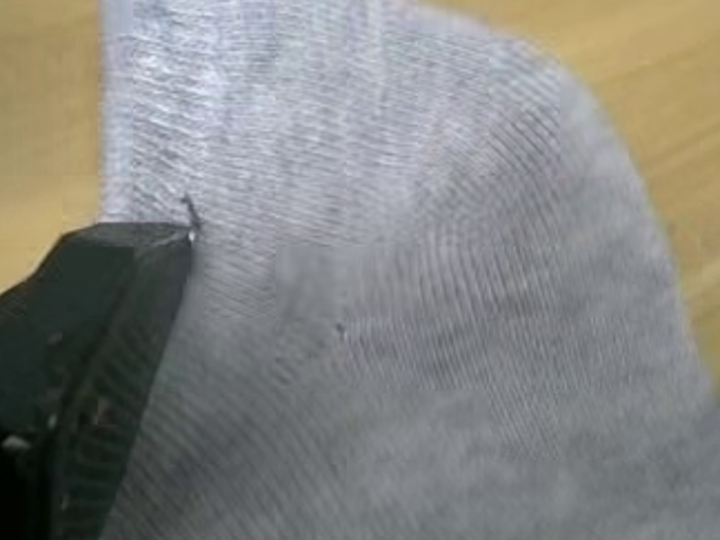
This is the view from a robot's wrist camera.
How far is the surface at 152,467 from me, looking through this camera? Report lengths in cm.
9 cm
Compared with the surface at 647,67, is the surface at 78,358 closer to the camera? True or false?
true
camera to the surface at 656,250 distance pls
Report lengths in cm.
11 cm
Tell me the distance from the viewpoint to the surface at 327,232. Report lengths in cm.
10 cm
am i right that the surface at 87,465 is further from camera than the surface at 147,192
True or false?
false
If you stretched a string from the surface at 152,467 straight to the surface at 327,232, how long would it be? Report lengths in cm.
3 cm
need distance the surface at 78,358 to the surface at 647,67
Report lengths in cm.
10 cm
